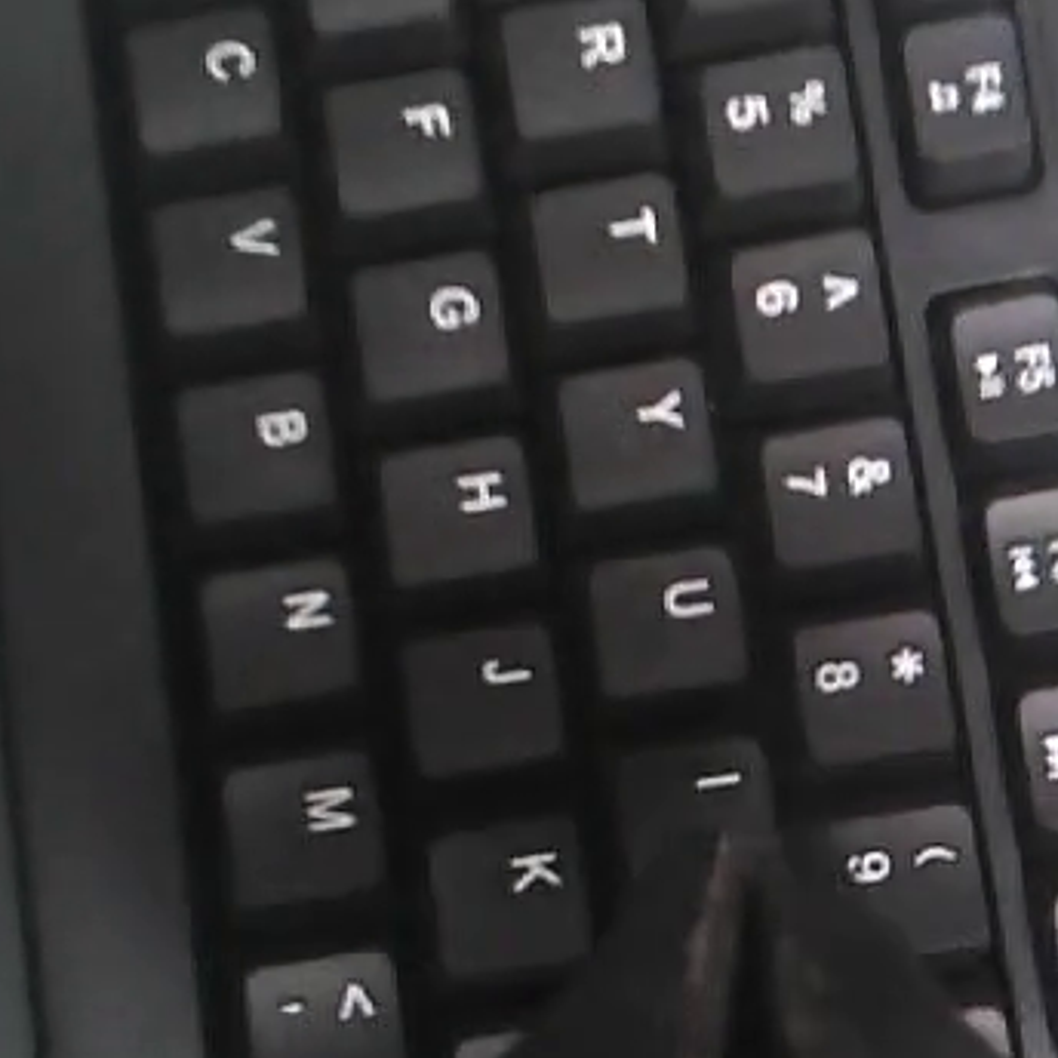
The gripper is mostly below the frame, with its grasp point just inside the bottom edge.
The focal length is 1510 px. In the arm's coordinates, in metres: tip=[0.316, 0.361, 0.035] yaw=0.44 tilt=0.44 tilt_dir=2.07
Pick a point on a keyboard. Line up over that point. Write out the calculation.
Keyboard: at (462, 410)
Spot straight below the gripper: (748, 974)
Gap right in the image ≈ -0.029 m
Gap up in the image ≈ 0.055 m
Image right, in the arm's axes = (cos(yaw), sin(yaw)) = (cos(0.44), sin(0.44)) = (0.905, 0.426)
Image up, in the arm's axes = (-sin(yaw), cos(yaw)) = (-0.426, 0.905)
Move = gap right * image right + gap up * image up = -0.029 * (0.905, 0.426) + 0.055 * (-0.426, 0.905) = (-0.050, 0.037) m
New position = tip + move = (0.316, 0.361) + (-0.050, 0.037) = (0.266, 0.398) m
Distance to move = sqrt((-0.050)^2 + 0.037^2) = 0.062 m
Already lined up (within 0.02 m)? 0.062 >= 0.02, so no
